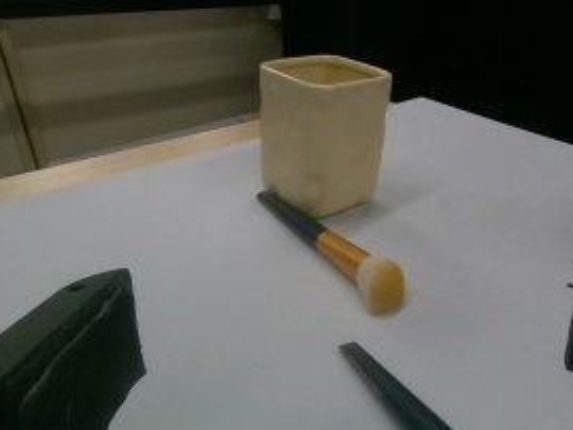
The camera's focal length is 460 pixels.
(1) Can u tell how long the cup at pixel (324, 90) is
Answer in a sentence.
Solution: Taking its longest dimension, the cup at pixel (324, 90) measures about 5.4 inches.
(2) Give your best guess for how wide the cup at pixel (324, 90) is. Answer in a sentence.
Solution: The width across the cup at pixel (324, 90) works out to 3.8 inches.
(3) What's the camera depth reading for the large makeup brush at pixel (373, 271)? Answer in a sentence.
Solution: In camera coordinates, the large makeup brush at pixel (373, 271) has a depth of 11.3 inches.
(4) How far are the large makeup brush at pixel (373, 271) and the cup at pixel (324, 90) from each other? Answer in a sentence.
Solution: The straight-line distance between the large makeup brush at pixel (373, 271) and the cup at pixel (324, 90) is 5.1 inches.
